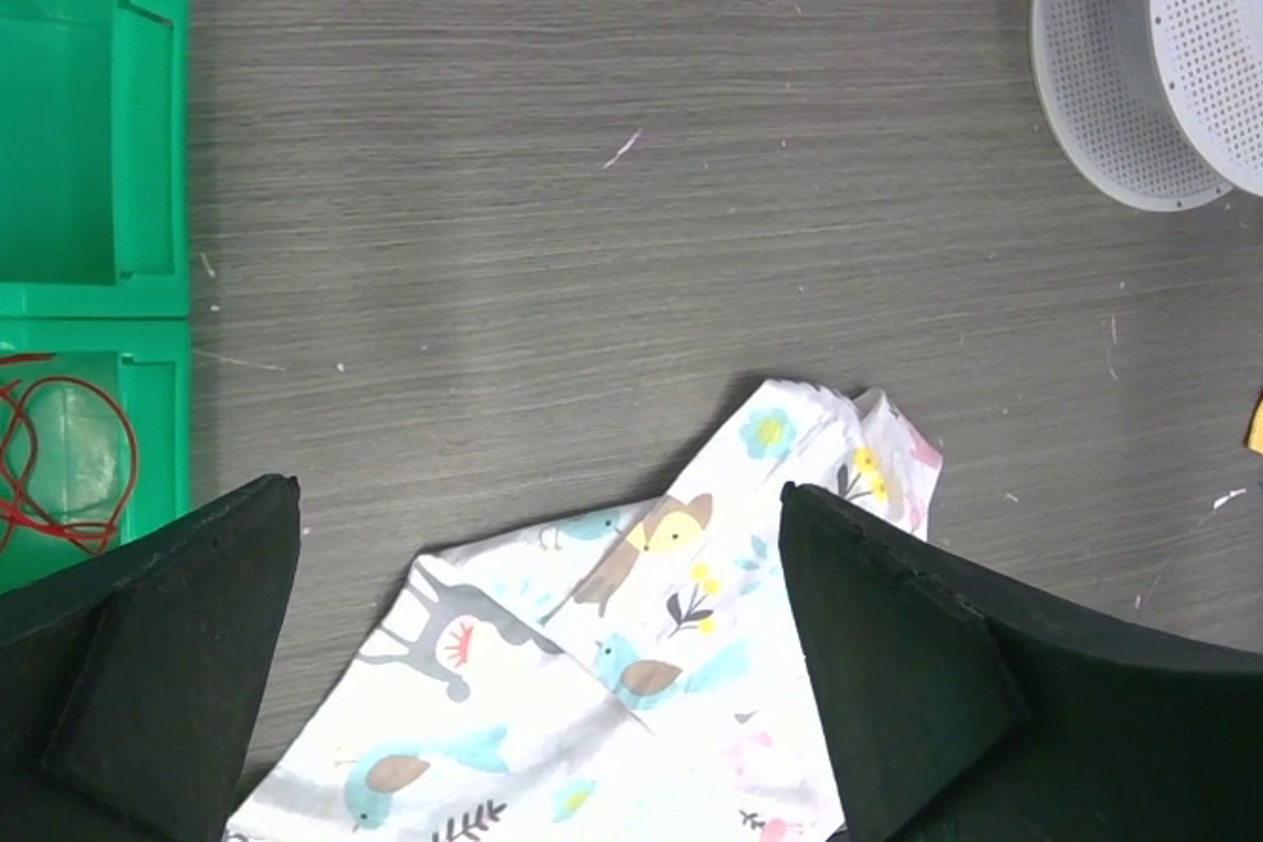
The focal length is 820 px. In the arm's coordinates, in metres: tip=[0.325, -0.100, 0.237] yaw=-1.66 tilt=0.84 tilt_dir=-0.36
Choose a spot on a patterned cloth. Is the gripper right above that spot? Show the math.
Patterned cloth: at (571, 701)
Where the gripper would land: (405, 400)
Offset right in the image ≈ 0.074 m
Offset up in the image ≈ -0.144 m
Image right, in the arm's axes = (cos(yaw), sin(yaw)) = (cos(-1.66), sin(-1.66)) = (-0.089, -0.996)
Image up, in the arm's axes = (-sin(yaw), cos(yaw)) = (0.996, -0.089)
Move = offset right * image right + offset up * image up = 0.074 * (-0.089, -0.996) + (-0.144) * (0.996, -0.089) = (-0.150, -0.061) m
Goal = tip + move = (0.325, -0.100) + (-0.150, -0.061) = (0.175, -0.161) m
Length of the move = sqrt((-0.150)^2 + (-0.061)^2) = 0.162 m
Lined up (within 0.02 m)? 0.162 >= 0.02, so no
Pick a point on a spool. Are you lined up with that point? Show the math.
Spool: at (1188, 25)
Where the gripper would land: (405, 400)
Offset right in the image ≈ 0.347 m
Offset up in the image ≈ 0.169 m
Image right, in the arm's axes = (cos(yaw), sin(yaw)) = (cos(-1.66), sin(-1.66)) = (-0.089, -0.996)
Image up, in the arm's axes = (-sin(yaw), cos(yaw)) = (0.996, -0.089)
Move = offset right * image right + offset up * image up = 0.347 * (-0.089, -0.996) + 0.169 * (0.996, -0.089) = (0.137, -0.361) m
Goal = tip + move = (0.325, -0.100) + (0.137, -0.361) = (0.462, -0.461) m
Length of the move = sqrt(0.137^2 + (-0.361)^2) = 0.386 m
Lined up (within 0.02 m)? 0.386 >= 0.02, so no
